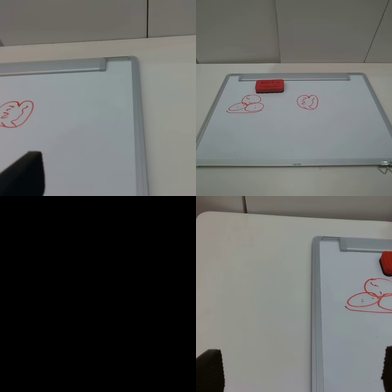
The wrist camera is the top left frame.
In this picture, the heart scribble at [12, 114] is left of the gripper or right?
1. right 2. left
2
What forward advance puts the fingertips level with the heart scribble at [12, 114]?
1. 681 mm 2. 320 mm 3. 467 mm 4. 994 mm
2
